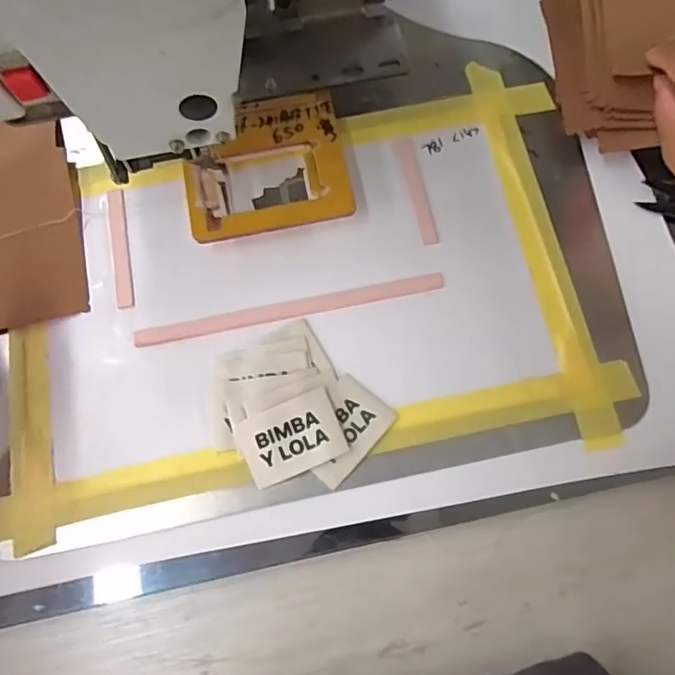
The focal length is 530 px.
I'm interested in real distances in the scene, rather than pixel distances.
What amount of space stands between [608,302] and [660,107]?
4.80 inches

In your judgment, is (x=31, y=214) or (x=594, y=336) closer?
(x=594, y=336)

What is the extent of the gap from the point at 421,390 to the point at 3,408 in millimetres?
256

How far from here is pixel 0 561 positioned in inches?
11.75

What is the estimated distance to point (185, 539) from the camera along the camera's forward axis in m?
0.313

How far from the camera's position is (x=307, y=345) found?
327 mm

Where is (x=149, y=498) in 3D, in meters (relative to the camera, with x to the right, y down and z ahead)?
(-0.110, 0.094, 0.311)

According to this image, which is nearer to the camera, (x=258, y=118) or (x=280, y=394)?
(x=280, y=394)

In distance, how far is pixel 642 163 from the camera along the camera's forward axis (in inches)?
14.37

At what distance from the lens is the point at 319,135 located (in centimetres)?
35.1

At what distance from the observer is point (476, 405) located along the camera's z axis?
1.043 feet

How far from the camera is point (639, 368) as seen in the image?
0.324 metres

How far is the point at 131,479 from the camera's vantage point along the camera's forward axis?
31.1 cm

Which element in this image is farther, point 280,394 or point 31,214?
point 31,214

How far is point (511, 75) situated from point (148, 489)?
0.377 meters

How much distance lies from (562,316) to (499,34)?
0.746ft

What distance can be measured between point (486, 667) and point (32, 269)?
36.6cm

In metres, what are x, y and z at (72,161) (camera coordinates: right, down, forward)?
(-0.186, -0.123, 0.371)

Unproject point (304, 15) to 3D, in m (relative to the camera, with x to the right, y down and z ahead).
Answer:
(-0.023, -0.221, 0.363)

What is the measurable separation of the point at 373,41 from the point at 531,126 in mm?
125

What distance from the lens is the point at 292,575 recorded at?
31.1cm
